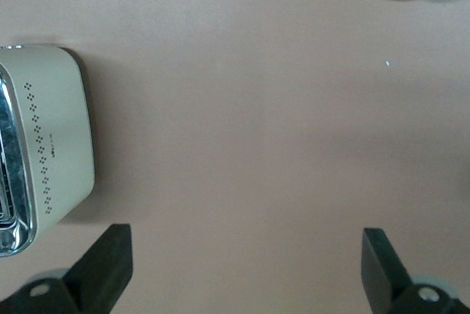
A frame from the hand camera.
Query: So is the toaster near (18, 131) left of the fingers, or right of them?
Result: Pretty sure it's left.
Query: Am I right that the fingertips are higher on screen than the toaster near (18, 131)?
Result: No.
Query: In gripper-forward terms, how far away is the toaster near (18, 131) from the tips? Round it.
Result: 11 in from the fingertips.
